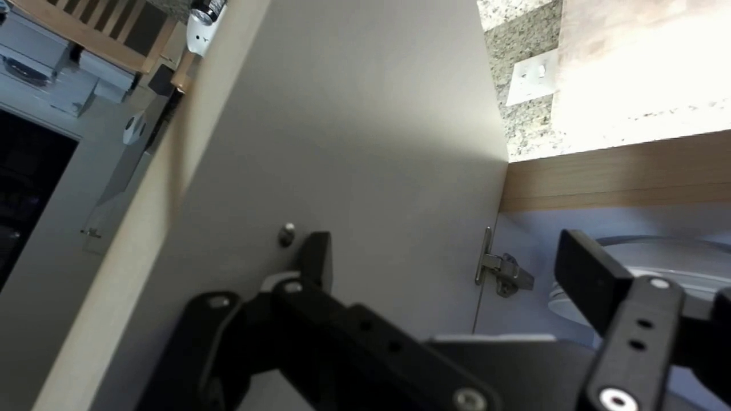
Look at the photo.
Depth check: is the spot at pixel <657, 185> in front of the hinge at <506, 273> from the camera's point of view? Yes.
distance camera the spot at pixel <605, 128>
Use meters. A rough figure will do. About 0.72 m.
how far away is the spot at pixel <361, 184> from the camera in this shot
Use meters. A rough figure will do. The spot at pixel <361, 184> sits about 0.18 m away.
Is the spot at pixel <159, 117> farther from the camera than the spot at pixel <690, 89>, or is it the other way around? Looks like the spot at pixel <159, 117>.
